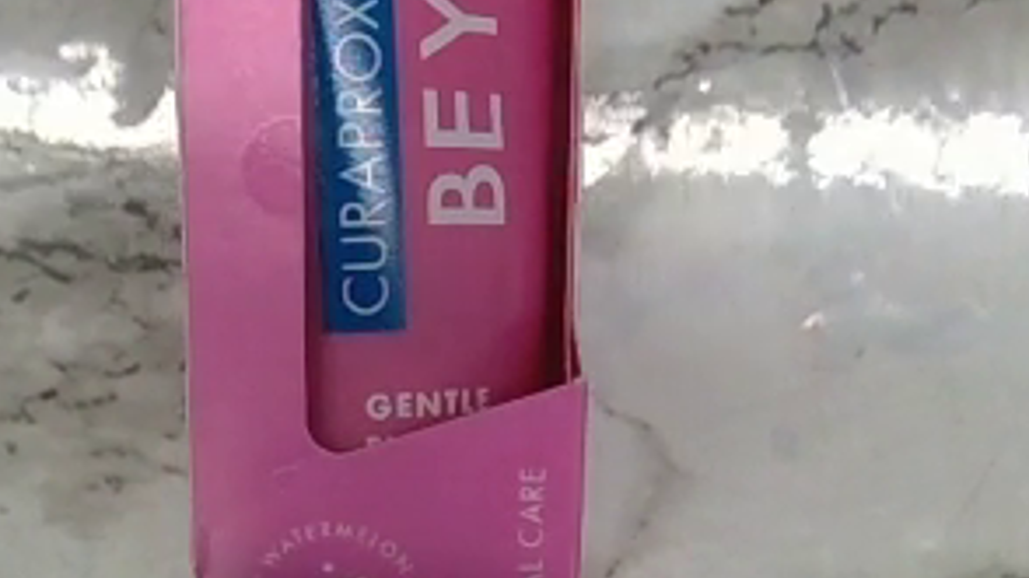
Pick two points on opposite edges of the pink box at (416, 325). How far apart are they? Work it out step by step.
Actual span ≈ 3.5 cm
Opposite edges: (190, 325), (568, 325)
Apparent span = 568 - 190 = 378 px
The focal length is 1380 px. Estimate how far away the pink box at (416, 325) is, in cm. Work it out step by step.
Distance = focal length * actual span / apparent span = 1380 * 3.5 / 378 = 12.8 cm
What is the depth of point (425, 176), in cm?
12.4
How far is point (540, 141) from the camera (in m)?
0.128
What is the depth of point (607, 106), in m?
0.179
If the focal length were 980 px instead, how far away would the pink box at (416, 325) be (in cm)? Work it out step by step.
Distance = focal length * actual span / apparent span = 980 * 3.5 / 378 = 9.1 cm
